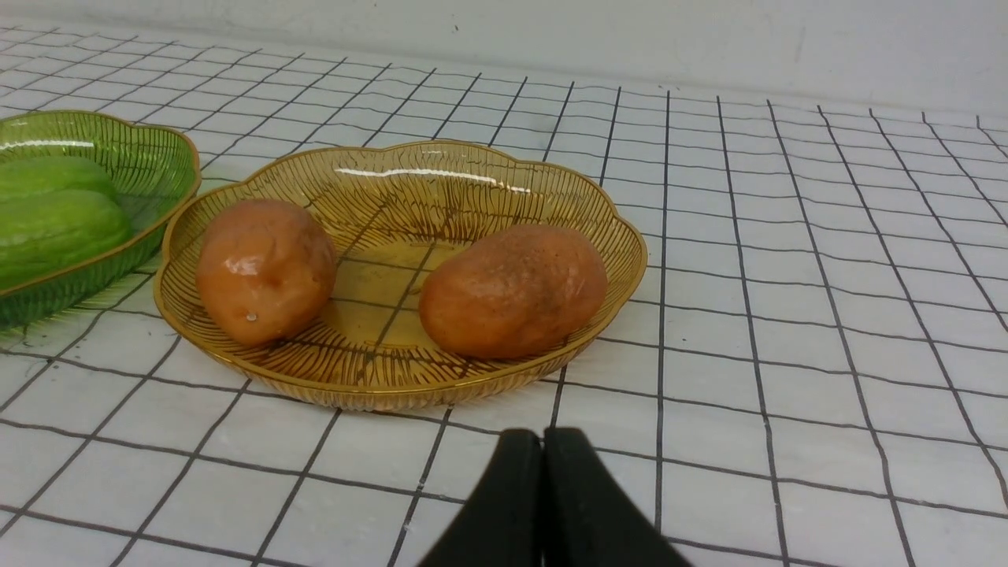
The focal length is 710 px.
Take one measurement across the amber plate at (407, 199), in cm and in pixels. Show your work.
Actual span ≈ 24.5 cm
Edge pixels: (154, 293), (646, 259)
Span in the image = √((646 - 154)² + (293 - 259)²) = 493 px
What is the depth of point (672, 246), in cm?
47.0
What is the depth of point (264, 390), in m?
0.341
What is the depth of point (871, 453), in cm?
32.5
